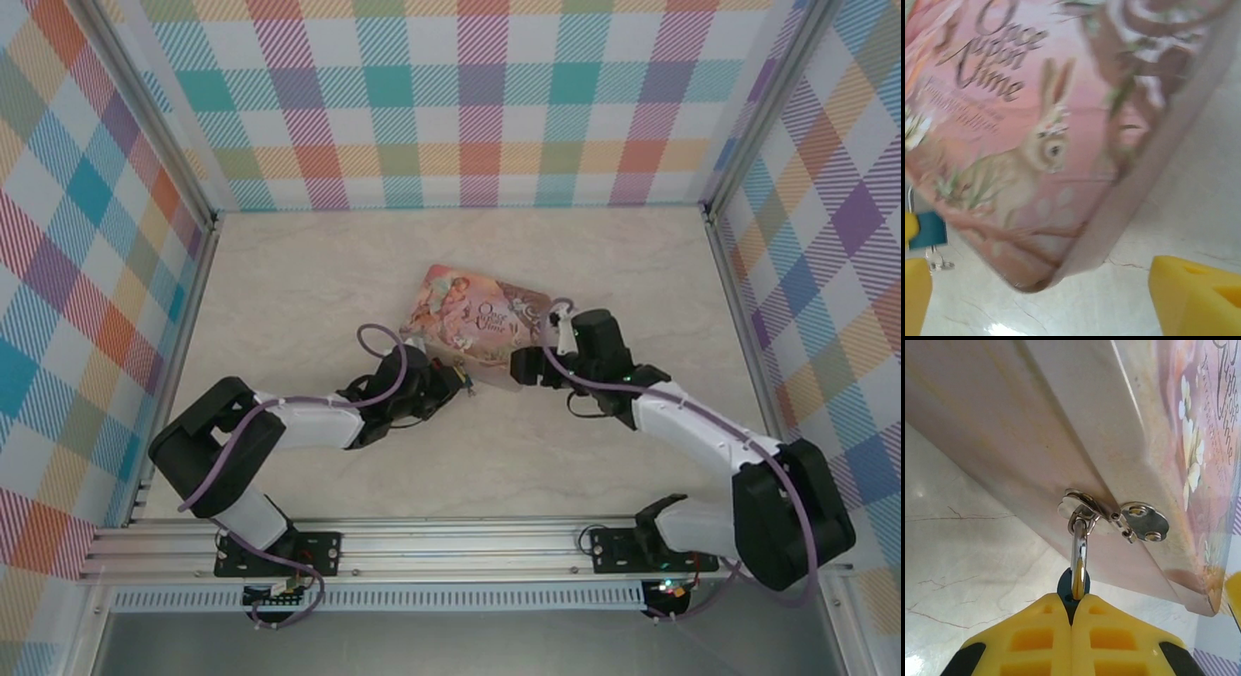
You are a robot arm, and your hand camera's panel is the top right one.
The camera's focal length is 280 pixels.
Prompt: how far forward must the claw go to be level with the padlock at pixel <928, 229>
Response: about 8.3 cm

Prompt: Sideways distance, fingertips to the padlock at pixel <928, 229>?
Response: left 7.4 cm

